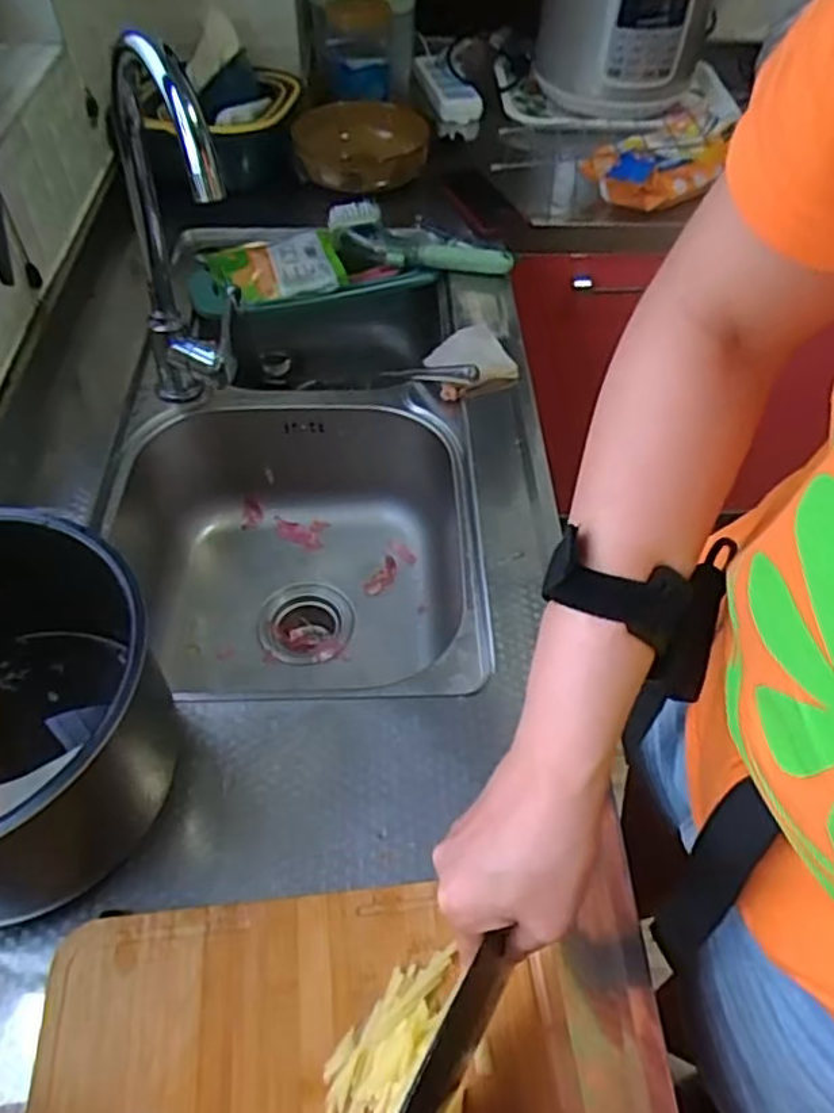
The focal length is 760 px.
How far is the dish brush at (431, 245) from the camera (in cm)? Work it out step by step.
Opposite edges: (335, 243), (512, 254)
Actual size across the view ≈ 23.5 cm
Size in pixels = sqrt((512 - 335)^2 + (254 - 243)^2) = 177 px
Distance from the camera = focal length * actual size / size in pixels = 760 * 23.5 / 177 = 100.9 cm
